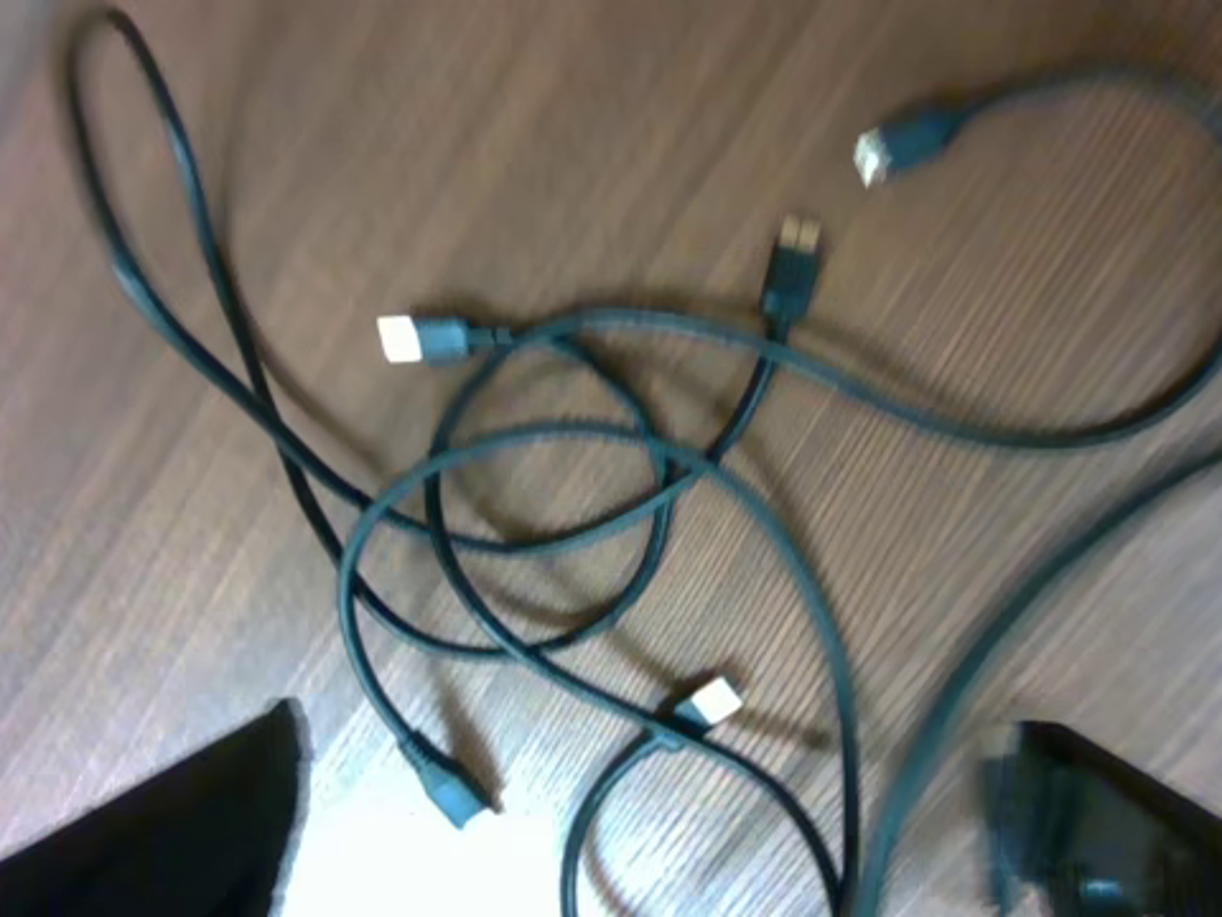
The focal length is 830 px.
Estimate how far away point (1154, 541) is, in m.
0.250
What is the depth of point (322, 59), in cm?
29.6
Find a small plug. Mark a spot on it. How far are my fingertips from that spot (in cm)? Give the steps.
Where the fingertips would meet: pixel (664, 760), depth ≈ 9.5 cm
Small plug: pixel (795, 255), depth ≈ 26.3 cm
Ahead = object depth − fingertip depth = 26.3 − 9.5 = 16.8 cm
Right of the fingertips ≈ 4.1 cm
Down from the fingertips ≈ -9.9 cm
Straight-line distance = √(ahead² + right² + down²) = √(16.8² + 4.1² + (-9.9)²) = 19.9 cm
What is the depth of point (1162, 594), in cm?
25.0
